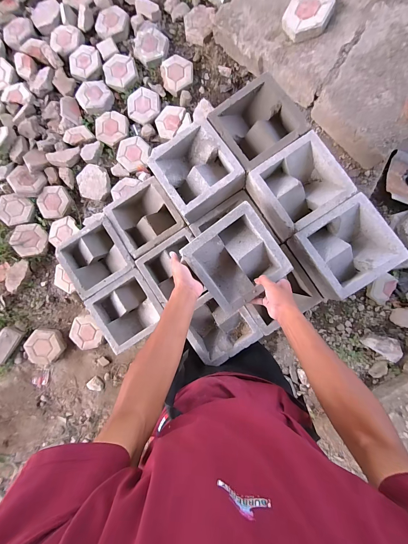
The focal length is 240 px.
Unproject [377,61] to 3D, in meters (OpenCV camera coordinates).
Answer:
(0.771, -0.933, 1.070)

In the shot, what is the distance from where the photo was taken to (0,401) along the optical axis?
1.379 metres

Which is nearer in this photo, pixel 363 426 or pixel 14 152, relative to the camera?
pixel 363 426

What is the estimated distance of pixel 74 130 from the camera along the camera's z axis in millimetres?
1506

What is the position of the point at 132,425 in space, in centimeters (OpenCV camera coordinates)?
(-10.3, 21.9, 34.5)

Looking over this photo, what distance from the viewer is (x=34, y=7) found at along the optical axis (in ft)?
5.322

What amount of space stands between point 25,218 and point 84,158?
0.517m

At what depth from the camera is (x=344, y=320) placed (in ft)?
4.308

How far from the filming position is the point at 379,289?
126.8cm

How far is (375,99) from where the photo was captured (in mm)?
1076

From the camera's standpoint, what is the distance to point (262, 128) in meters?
0.651

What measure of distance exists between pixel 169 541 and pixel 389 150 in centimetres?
145.9

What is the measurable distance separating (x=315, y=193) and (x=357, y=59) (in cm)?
94.7

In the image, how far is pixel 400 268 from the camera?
123.9 cm

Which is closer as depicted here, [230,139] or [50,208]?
[230,139]

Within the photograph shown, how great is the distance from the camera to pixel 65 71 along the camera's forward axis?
5.088 feet

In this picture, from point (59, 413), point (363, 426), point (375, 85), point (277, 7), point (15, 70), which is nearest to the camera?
point (363, 426)

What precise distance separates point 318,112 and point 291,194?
0.876 meters

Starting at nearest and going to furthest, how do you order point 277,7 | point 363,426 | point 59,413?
point 363,426
point 277,7
point 59,413

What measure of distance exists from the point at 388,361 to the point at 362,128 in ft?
3.691

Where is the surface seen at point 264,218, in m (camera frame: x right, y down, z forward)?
(0.181, -0.159, 0.720)

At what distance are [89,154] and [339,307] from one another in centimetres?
173.9

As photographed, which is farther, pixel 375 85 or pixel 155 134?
pixel 155 134
